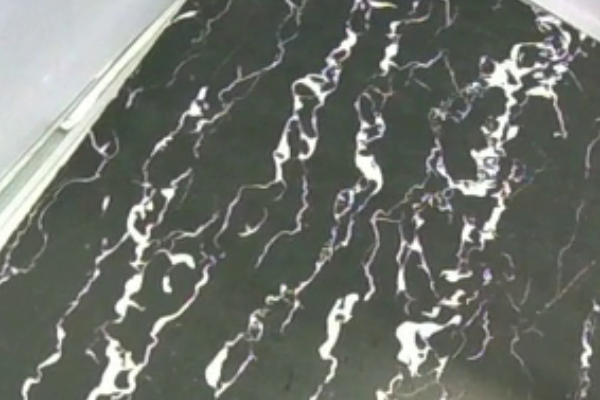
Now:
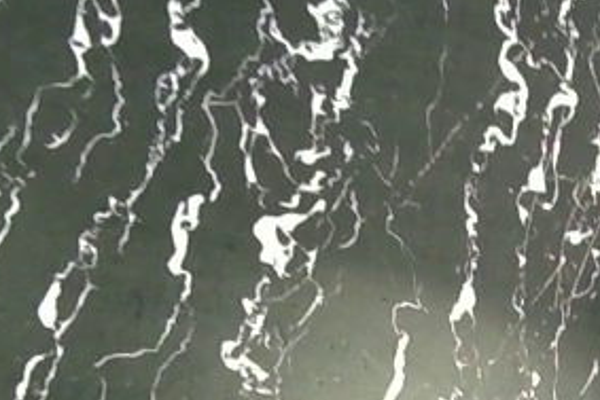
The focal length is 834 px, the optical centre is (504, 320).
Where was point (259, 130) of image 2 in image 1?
[414, 247]
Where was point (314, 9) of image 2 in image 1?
[476, 153]
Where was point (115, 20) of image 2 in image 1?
[312, 140]
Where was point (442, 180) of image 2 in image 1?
[565, 314]
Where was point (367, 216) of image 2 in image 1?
[495, 335]
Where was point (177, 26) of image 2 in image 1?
[361, 152]
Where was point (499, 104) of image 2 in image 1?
out of view
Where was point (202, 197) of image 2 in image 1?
[357, 296]
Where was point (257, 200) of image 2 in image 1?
[403, 306]
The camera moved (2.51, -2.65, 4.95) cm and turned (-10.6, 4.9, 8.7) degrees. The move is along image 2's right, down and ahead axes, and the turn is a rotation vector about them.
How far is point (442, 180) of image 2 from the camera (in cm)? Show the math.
In image 1: (565, 314)
Lens distortion: small
With the camera's turn undone = (565, 314) rotated by (10.6, -4.9, -8.7) degrees = (481, 154)
Shift in x = 481 - 442 = 39 px
Pixels from centre = 481 - 504 = -23 px
Depth = (focal length × move right - pixels from centre × move ahead) / shift = (834 × 2.51 - (-23) × 4.95) / 39 = (2093.34 - (-113.85)) / 39 = 2207.19 / 39 = 56.6 cm
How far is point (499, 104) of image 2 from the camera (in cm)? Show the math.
In image 1: out of view, so can't triangulate
Estimated depth ≈ 59.5 cm
